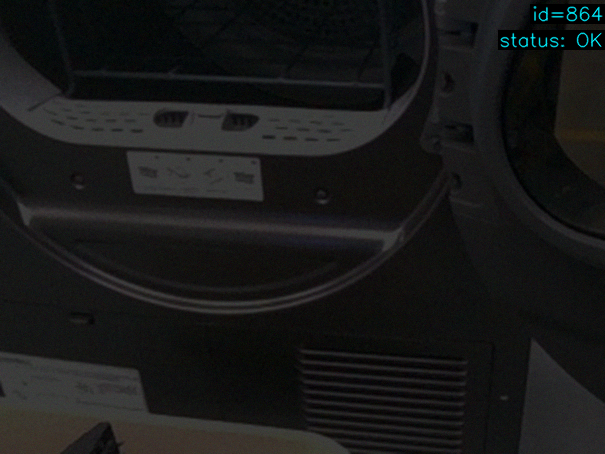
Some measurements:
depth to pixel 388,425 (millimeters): 715
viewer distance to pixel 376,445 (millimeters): 731
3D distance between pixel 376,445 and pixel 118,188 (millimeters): 334
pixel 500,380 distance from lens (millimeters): 661
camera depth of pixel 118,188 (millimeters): 682
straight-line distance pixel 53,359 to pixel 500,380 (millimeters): 430
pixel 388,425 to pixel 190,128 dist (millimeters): 322
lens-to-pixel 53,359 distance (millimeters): 777
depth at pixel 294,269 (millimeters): 662
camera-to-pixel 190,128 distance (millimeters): 669
